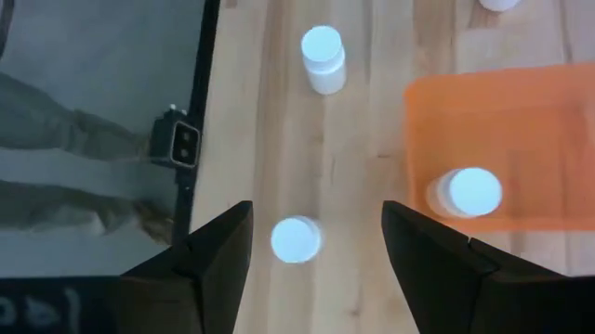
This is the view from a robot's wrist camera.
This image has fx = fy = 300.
[INFO] claw tip to the bottle at (323, 51) distance: 19.9 centimetres.
